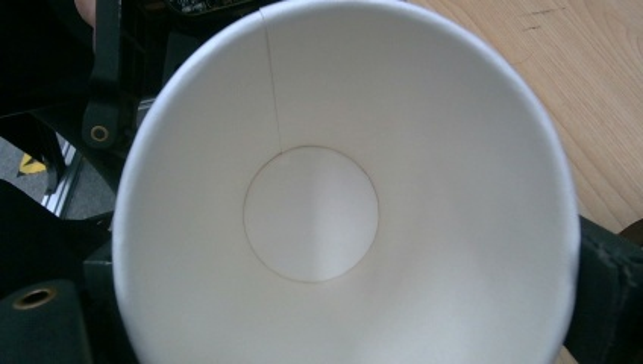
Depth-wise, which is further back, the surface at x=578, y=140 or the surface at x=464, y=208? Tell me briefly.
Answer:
The surface at x=578, y=140, it's more distant.
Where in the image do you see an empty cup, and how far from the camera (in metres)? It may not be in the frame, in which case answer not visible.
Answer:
x=317, y=211, 0.121 meters
